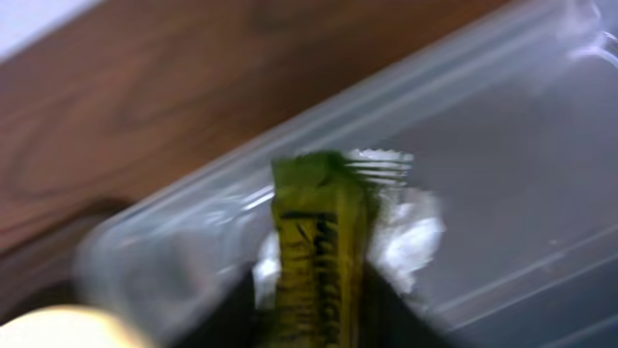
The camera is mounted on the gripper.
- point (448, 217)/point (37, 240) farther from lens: Point (37, 240).
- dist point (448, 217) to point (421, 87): 9 centimeters.
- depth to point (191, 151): 24 centimeters.
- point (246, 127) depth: 23 centimeters.
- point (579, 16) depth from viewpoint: 20 centimeters.
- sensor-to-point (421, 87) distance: 22 centimeters.
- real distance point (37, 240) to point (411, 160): 29 centimeters.
